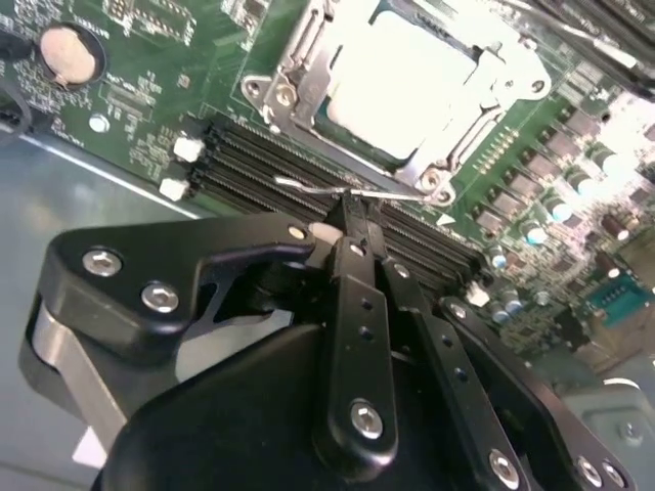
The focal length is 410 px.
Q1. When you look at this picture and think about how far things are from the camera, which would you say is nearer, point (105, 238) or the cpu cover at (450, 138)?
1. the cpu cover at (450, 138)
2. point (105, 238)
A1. 2. point (105, 238)

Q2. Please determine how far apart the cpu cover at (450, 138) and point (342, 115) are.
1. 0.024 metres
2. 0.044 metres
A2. 2. 0.044 metres

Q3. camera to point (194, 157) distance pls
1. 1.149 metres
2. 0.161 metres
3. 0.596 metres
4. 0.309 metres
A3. 2. 0.161 metres

